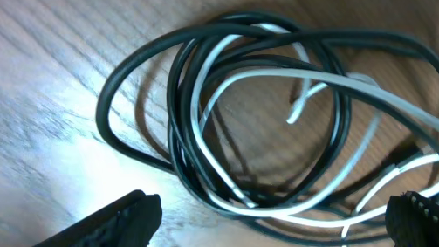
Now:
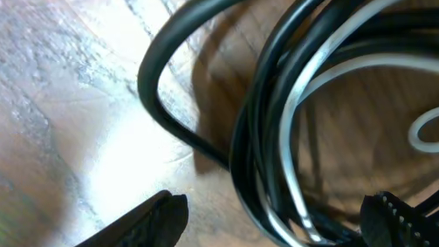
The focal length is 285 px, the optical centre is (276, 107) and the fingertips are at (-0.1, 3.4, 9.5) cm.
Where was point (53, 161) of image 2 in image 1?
[49, 204]
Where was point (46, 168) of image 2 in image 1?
[44, 211]
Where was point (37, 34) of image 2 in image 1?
[24, 117]
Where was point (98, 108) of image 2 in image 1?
[77, 157]
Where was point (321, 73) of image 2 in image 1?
[213, 93]
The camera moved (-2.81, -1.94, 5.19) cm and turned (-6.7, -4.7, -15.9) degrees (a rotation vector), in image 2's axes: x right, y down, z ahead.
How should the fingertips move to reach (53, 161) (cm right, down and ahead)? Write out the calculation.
In image 1: (49, 204)
Lens distortion: small
Corrected for the turn = (49, 204) rotated by (6.7, 4.7, 15.9) degrees = (77, 107)
Shift in y = 107 - 161 = -54 px
Pixels from centre = 107 - 107 = 0 px
Depth = (focal length · move down - pixels from centre · move ahead) / shift = (285 · (-1.94) - 0 · 5.19) / (-54) = (-552.9 - 0) / (-54) = -552.9 / (-54) = 10.2 cm
Right of the camera = (x - centre x) · depth / focal length = (53 - 276) · 10.2 / 285 = -8.0 cm
Down from the camera = (y - centre y) · depth / focal length = (161 - 107) · 10.2 / 285 = 1.9 cm
From the fingertips = (right, down, depth) - fingertips = (-8.0, 1.9, 10.2) - (-0.1, 3.4, 9.5) = (-7.9, -1.5, 0.7) cm
Between the fingers? no
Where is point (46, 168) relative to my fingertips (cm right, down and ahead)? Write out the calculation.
In image 1: (44, 211)
Lens distortion: small
Corrected for the turn = (44, 211) rotated by (6.7, 4.7, 15.9) degrees = (71, 112)
Shift in y = 112 - 168 = -56 px
Pixels from centre = 112 - 107 = 5 px
Depth = (focal length · move down - pixels from centre · move ahead) / shift = (285 · (-1.94) - 5 · 5.19) / (-56) = (-552.9 - 25.95) / (-56) = -578.85 / (-56) = 10.3 cm
Right of the camera = (x - centre x) · depth / focal length = (46 - 276) · 10.3 / 285 = -8.3 cm
Down from the camera = (y - centre y) · depth / focal length = (168 - 107) · 10.3 / 285 = 2.2 cm
From the fingertips = (right, down, depth) - fingertips = (-8.3, 2.2, 10.3) - (-0.1, 3.4, 9.5) = (-8.2, -1.2, 0.8) cm
Between the fingers? no
